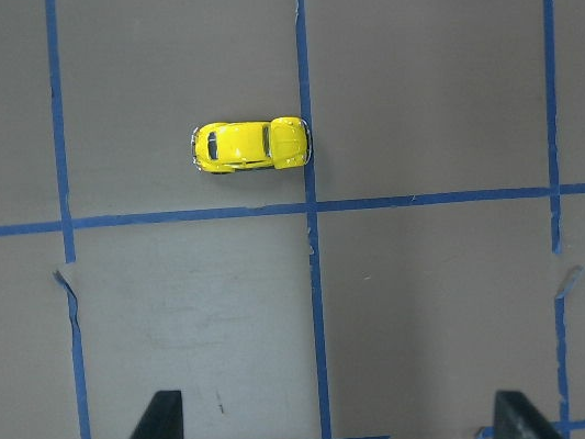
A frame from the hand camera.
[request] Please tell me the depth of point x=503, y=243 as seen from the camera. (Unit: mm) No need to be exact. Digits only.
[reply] 503
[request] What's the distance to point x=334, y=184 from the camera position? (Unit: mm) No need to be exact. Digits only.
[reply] 502
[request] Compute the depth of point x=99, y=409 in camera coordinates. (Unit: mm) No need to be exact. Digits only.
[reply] 509
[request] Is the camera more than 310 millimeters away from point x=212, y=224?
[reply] yes
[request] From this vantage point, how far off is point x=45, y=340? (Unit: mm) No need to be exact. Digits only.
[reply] 506
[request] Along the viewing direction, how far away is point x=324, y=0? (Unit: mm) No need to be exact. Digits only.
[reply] 494
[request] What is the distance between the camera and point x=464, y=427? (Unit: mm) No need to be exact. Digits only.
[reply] 510
